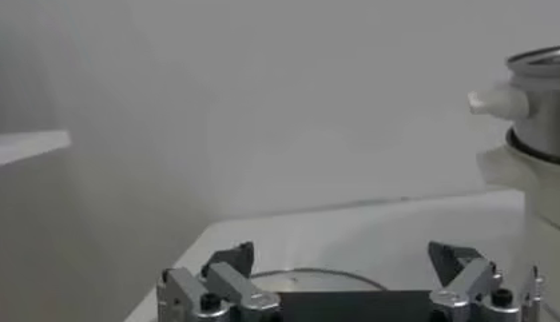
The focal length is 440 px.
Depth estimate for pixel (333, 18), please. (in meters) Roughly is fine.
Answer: 0.64 m or so.
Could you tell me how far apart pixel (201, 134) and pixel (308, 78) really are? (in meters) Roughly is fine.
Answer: They're about 0.20 m apart.
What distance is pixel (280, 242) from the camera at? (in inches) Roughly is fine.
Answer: 25 in or so.
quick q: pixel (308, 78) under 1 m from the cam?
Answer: Yes
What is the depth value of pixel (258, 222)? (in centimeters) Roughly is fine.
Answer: The camera is 71 cm from pixel (258, 222).
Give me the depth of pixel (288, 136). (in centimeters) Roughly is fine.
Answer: Estimated at 71 cm.
